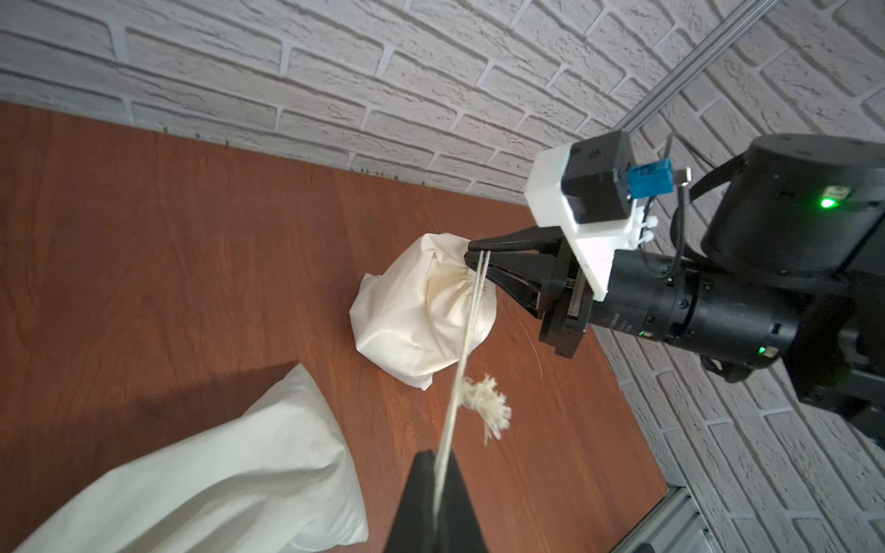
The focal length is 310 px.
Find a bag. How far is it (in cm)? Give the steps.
Pixel: (410, 308)
Edge pixels: (395, 376), (426, 234)
Size in the image = √((426 − 395)² + (376 − 234)²) = 145 px
Real size ≈ 15.2 cm
Depth = focal length × real size ÷ size in the image = 310 × 15.2 ÷ 145 = 32.5 cm
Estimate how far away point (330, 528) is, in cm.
27.8
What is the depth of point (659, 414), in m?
0.705
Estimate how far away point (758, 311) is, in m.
0.183
